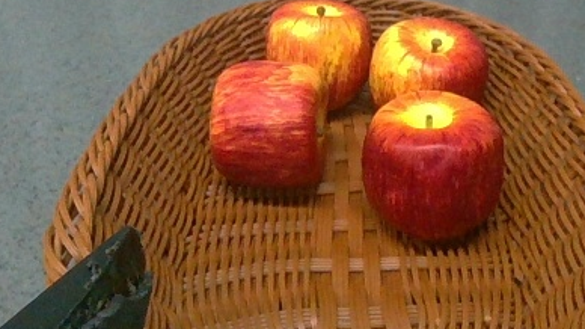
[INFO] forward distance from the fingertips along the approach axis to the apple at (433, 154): 137 millimetres
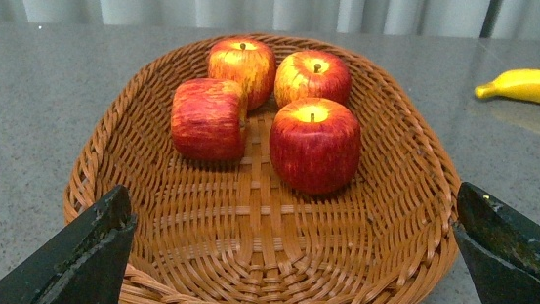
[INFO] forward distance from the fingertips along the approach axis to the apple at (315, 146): 135 millimetres
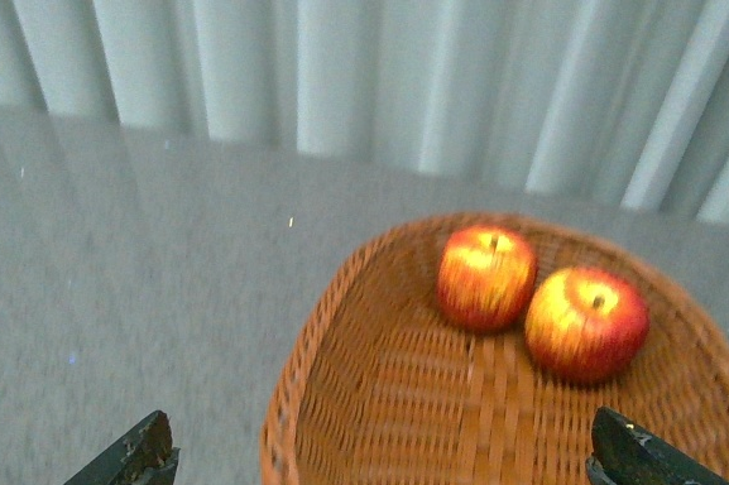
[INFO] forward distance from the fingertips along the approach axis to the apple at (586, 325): 172 millimetres
